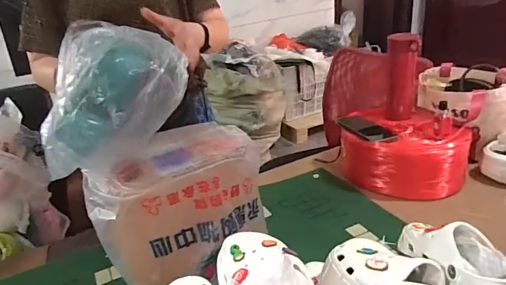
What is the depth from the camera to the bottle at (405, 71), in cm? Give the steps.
Opposite edges: (403, 32), (402, 120)
True span parallel to the image plane ~ 22.3 cm
Span in the image = sqrt((403 - 402)**2 + (120 - 32)**2) = 88 px
Focal length ~ 380 px
Distance = focal length * true span / span in the image = 380 * 22.3 / 88 = 96.3 cm
